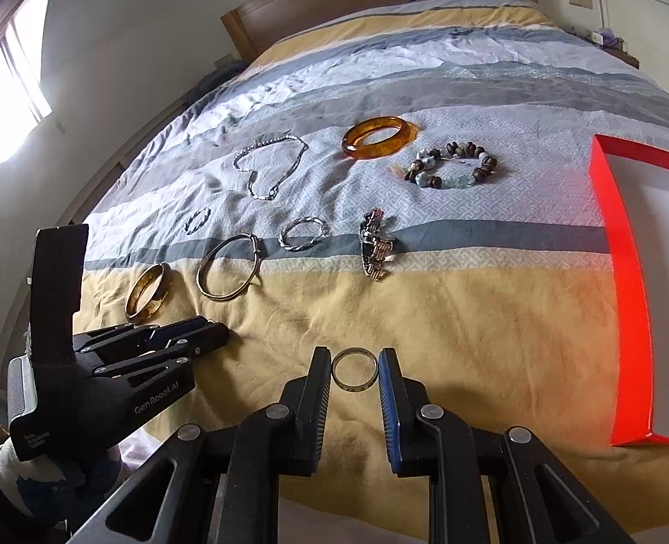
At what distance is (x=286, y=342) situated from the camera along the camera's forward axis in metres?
0.18

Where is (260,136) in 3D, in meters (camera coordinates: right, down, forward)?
(-0.119, -0.211, 0.410)

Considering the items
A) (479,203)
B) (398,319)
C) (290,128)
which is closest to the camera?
(398,319)

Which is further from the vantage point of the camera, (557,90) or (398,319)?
(557,90)

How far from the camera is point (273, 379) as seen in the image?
0.526 ft

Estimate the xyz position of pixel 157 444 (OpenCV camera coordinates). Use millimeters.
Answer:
(-133, 124, 156)

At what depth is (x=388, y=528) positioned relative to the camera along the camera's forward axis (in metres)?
0.09

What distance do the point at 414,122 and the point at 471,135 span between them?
0.234 feet

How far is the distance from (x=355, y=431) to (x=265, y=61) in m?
1.57

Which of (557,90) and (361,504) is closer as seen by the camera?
(361,504)

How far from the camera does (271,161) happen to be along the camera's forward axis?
33.8cm

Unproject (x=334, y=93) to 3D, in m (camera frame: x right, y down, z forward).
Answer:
(-0.005, -0.323, 0.457)

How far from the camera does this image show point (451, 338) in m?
0.14

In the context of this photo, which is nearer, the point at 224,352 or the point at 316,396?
the point at 316,396

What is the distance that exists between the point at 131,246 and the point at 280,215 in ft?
0.97

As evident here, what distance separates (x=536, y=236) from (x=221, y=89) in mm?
1539

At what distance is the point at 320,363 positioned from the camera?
0.350 feet

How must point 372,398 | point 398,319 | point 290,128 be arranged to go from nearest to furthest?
point 372,398 → point 398,319 → point 290,128

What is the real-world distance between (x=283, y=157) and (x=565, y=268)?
313 mm

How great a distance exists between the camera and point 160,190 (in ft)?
1.61

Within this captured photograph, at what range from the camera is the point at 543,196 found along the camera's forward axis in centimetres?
16.2

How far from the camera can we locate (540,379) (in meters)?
0.10

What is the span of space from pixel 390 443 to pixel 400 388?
0.02 m
